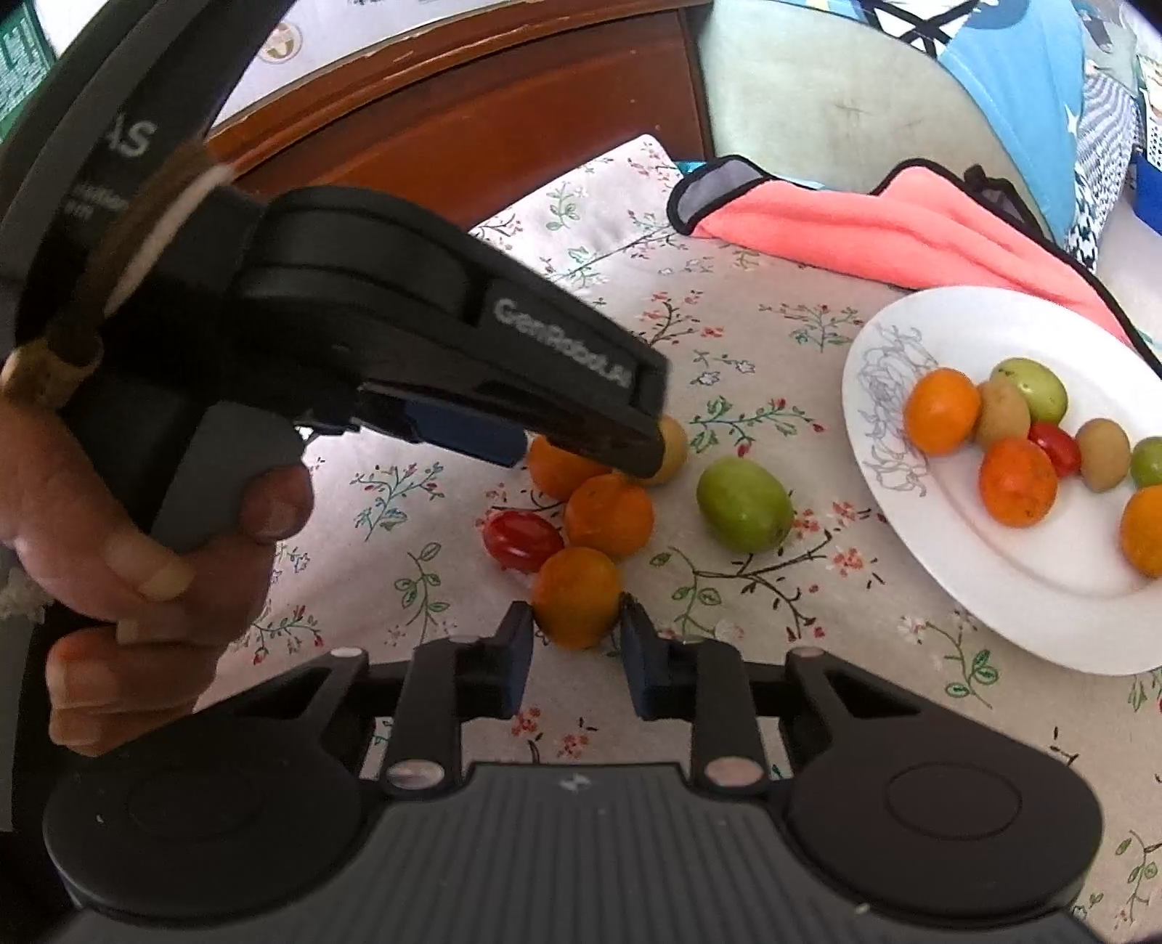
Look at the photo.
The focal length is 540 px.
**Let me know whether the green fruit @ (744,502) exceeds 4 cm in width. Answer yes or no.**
No

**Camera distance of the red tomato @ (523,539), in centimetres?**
~18.5 cm

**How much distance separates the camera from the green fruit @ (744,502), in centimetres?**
~16.3 cm

